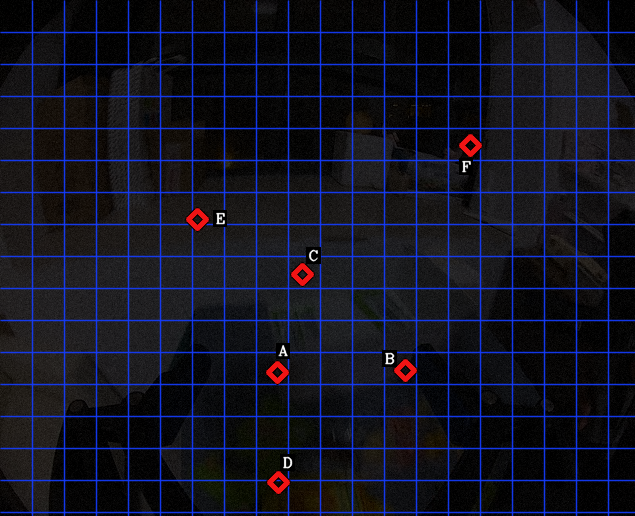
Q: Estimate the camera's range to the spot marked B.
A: around 0.324 m
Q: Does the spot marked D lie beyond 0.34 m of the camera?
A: no
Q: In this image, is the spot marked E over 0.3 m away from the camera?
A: yes
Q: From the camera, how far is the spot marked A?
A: around 0.263 m
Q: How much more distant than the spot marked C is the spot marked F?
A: around 0.338 m
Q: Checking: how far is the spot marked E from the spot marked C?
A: around 0.241 m
